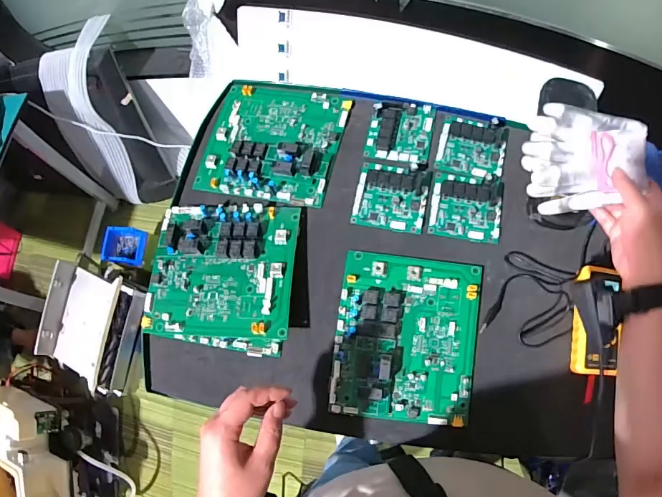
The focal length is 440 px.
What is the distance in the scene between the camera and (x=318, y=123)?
0.622 meters

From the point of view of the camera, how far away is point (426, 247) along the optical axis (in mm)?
558

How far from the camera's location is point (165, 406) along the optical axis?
1.453m

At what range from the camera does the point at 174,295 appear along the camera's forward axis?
1.792 feet

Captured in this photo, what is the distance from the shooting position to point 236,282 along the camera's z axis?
548 millimetres

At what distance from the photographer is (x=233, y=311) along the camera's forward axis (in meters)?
0.532

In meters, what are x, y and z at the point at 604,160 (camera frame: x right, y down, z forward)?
(0.273, -0.099, 0.385)

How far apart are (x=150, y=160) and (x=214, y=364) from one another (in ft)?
3.588

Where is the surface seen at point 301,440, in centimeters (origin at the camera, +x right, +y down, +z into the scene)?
(-12.6, 59.0, 131.6)

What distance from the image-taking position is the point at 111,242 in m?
1.344

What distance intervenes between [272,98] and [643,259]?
0.546 metres

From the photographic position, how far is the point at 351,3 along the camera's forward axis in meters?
0.831

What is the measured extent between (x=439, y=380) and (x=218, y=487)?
0.301 meters

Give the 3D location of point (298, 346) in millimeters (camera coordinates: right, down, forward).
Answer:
(-44, 120, 550)

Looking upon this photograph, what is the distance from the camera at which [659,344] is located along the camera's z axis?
0.299 meters
